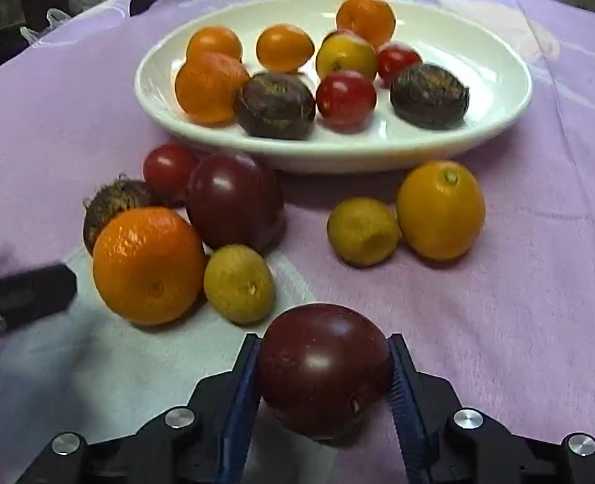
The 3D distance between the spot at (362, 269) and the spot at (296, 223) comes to 3.7 cm.
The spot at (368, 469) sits 10.5 cm from the camera.
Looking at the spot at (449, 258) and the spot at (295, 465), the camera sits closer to the spot at (295, 465).
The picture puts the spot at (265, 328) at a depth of 14.2 cm.
